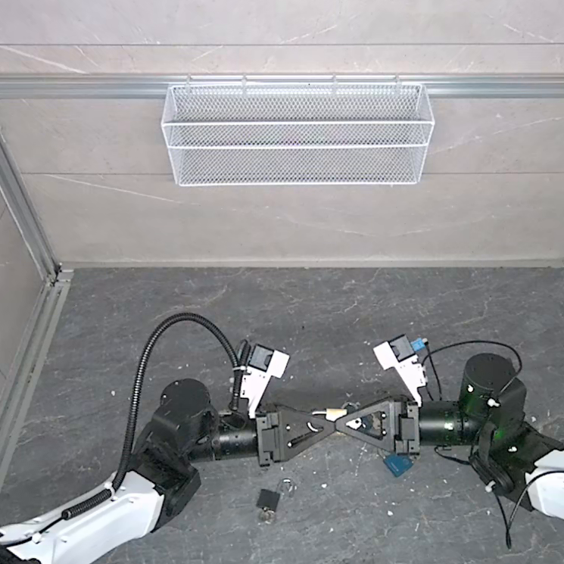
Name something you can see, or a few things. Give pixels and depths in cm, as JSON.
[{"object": "teal blue padlock", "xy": [397, 465], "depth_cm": 91.9}, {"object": "black padlock", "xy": [268, 500], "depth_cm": 89.1}, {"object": "white wire mesh basket", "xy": [206, 144], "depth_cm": 95.6}]
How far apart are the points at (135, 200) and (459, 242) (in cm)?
70.4
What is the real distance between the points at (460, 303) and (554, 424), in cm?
30.5
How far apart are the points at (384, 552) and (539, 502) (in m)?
0.321
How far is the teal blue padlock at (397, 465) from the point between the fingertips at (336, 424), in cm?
25.6
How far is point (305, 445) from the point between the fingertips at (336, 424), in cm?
5.1
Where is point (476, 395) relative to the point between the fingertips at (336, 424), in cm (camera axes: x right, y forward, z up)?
15.3, -8.7, 5.0
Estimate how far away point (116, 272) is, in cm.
122.4
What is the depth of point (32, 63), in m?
0.921
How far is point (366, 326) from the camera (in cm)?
113.0
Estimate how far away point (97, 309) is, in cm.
115.9
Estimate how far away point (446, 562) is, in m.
0.836
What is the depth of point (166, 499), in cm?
61.6
